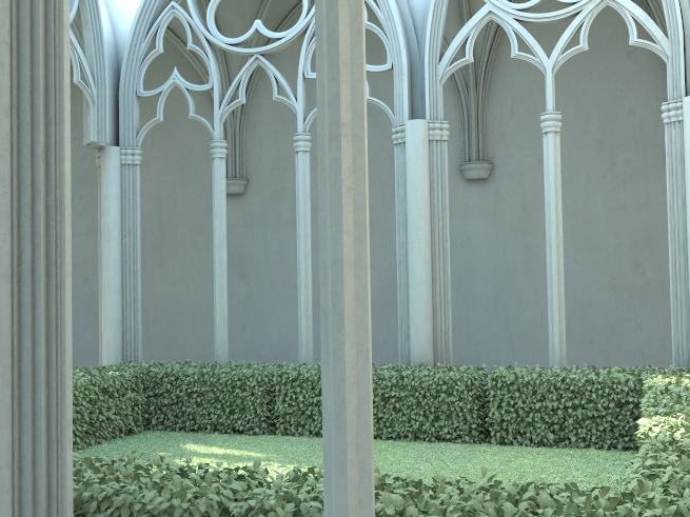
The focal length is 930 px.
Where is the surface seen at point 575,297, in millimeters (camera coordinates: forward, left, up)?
(15766, -3815, -647)

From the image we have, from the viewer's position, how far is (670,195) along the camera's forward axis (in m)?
11.4

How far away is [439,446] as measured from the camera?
10.8 meters

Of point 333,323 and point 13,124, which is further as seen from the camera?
point 13,124

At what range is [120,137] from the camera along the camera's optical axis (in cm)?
1363

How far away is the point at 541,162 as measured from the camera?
1600cm

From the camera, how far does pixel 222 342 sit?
13.1 m

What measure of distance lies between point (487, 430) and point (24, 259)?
26.8ft

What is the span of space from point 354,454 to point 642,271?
41.8ft

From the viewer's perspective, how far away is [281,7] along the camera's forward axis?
673 inches

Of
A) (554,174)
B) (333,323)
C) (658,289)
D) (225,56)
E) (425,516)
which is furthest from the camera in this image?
(225,56)

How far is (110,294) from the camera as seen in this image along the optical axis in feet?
44.0

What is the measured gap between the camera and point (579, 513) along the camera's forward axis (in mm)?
3982

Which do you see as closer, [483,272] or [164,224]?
[483,272]

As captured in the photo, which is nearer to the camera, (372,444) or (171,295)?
(372,444)

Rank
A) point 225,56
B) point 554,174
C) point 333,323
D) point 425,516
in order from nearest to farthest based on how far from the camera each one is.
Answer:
point 333,323, point 425,516, point 554,174, point 225,56

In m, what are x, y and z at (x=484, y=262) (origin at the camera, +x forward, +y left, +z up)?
(16.25, -2.38, -0.07)

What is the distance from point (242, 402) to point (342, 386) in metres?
8.57

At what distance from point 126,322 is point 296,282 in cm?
443

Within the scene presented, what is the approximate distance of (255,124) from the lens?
1766cm

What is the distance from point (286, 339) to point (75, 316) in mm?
4644

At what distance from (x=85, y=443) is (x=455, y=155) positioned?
8.46m

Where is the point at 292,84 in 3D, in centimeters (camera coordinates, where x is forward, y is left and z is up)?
(1745, 99, 325)
